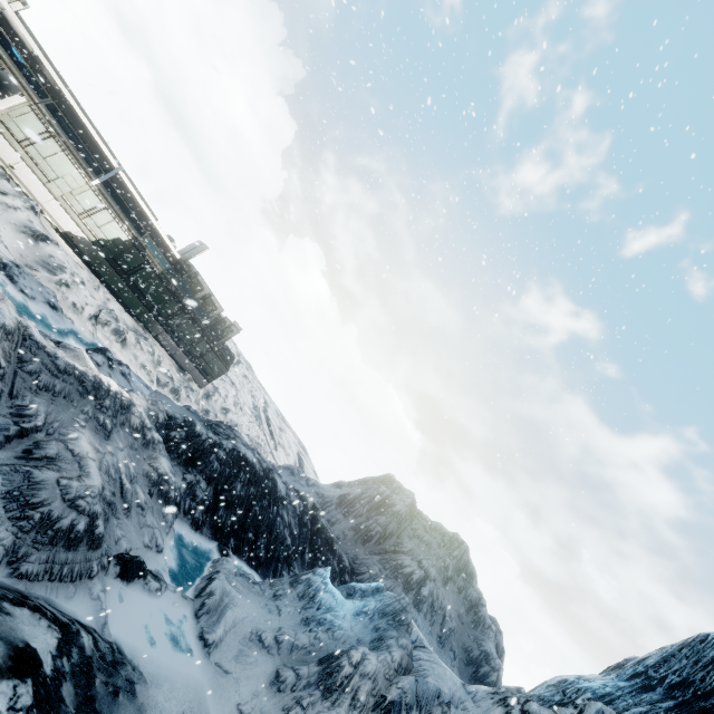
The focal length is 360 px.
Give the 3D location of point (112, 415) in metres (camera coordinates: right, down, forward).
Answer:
(-6.84, 1.64, 9.98)

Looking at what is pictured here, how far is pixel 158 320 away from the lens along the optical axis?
78.0ft

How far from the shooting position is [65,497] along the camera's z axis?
686 cm

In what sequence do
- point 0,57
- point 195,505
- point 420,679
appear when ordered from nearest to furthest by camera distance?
point 420,679
point 195,505
point 0,57

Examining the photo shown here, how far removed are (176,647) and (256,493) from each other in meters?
9.41

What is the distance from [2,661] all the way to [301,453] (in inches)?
2527

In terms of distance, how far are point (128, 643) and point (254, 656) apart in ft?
13.2

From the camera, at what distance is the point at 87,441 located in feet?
28.3

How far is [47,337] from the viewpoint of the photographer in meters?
9.78

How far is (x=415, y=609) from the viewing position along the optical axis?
25.5m

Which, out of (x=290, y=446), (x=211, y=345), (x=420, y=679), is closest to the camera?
(x=420, y=679)

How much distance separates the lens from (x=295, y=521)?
71.9ft

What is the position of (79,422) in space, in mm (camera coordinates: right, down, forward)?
(-6704, 1578, 8633)

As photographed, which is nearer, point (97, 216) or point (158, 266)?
point (97, 216)

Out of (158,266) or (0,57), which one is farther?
(158,266)

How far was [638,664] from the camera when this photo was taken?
1647 cm

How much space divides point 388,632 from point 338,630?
1.65 meters

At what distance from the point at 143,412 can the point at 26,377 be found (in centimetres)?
447

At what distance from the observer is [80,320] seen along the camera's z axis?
53.0 ft

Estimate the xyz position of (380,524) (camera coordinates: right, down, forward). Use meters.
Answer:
(2.20, 15.42, 32.78)

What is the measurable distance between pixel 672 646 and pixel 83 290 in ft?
106

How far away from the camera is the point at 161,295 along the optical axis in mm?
23188
